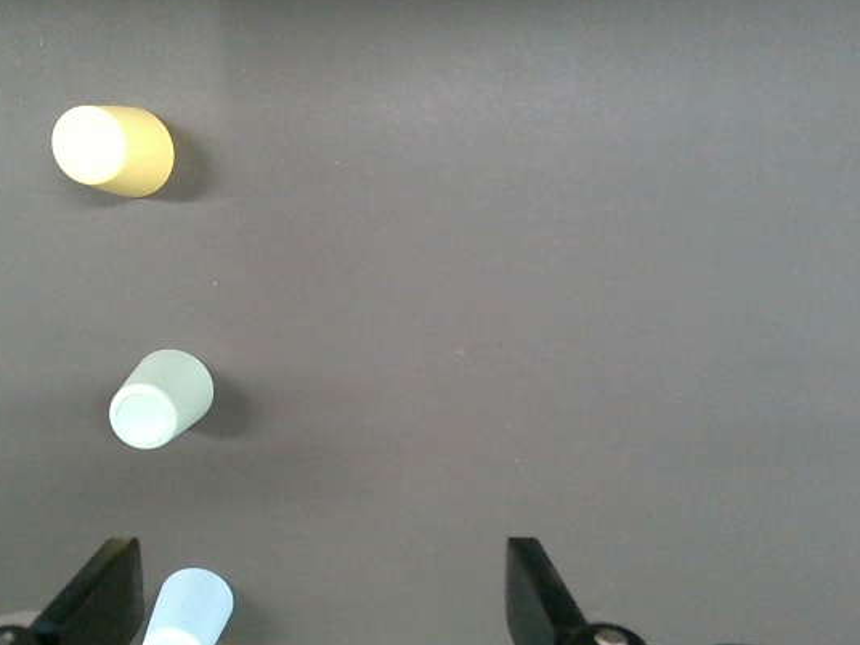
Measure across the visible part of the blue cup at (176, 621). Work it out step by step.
Actual size ≈ 6.7 cm
Edge pixels: (153, 610), (218, 642)
Size in pixels = sqrt((218 - 153)^2 + (642 - 610)^2) = 72 px
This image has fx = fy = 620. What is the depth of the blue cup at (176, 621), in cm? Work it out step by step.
Depth = focal length * actual size / size in pixels = 620 * 6.7 / 72 = 57.7 cm
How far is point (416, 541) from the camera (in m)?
0.619
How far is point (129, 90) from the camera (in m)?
0.527
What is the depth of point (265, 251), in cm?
55.6
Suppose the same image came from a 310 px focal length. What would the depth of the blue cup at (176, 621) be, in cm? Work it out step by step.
Depth = focal length * actual size / size in pixels = 310 * 6.7 / 72 = 28.8 cm
